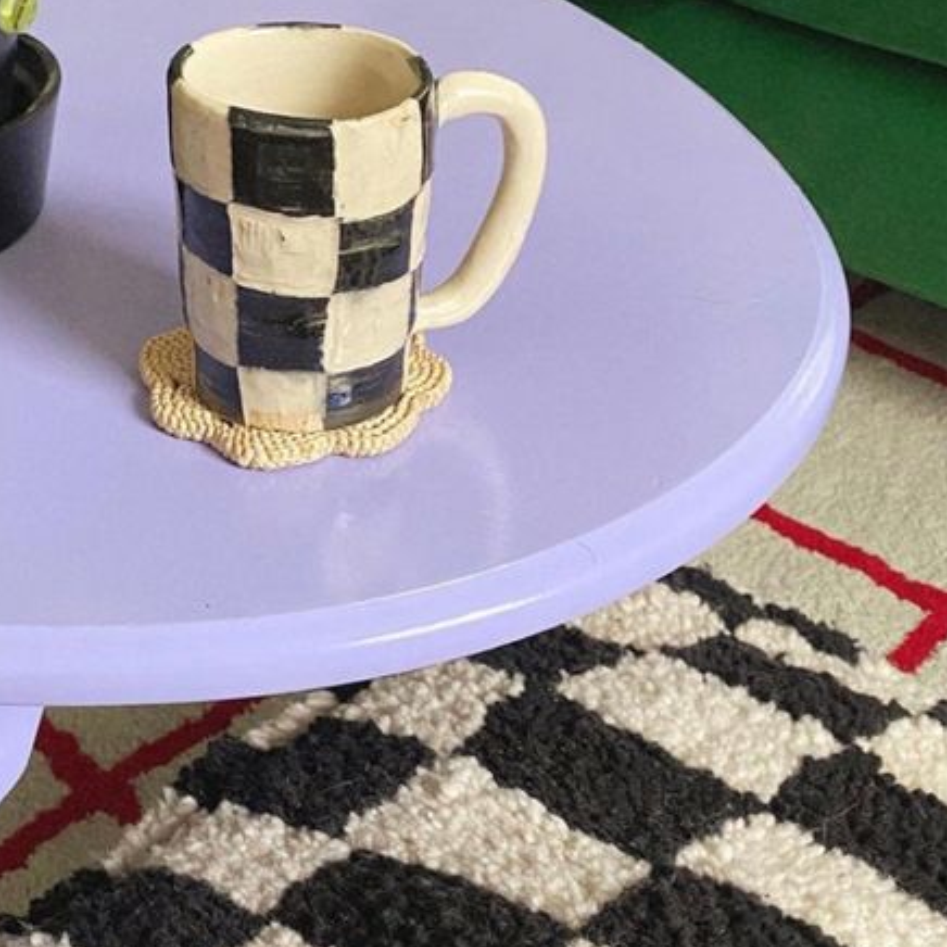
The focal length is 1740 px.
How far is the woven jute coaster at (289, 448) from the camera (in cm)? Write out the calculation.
Edges: (138, 373), (451, 387)
Actual size ≈ 10.5 cm
Size in pixels = sqrt((451 - 138)^2 + (387 - 373)^2) = 313 px
Distance = focal length * actual size / size in pixels = 1740 * 10.5 / 313 = 58.4 cm
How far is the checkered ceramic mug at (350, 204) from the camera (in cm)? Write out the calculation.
Edges: (320, 23), (320, 434)
Actual size ≈ 13.1 cm
Size in pixels = 434 - 23 = 411 px
Distance = focal length * actual size / size in pixels = 1740 * 13.1 / 411 = 55.5 cm
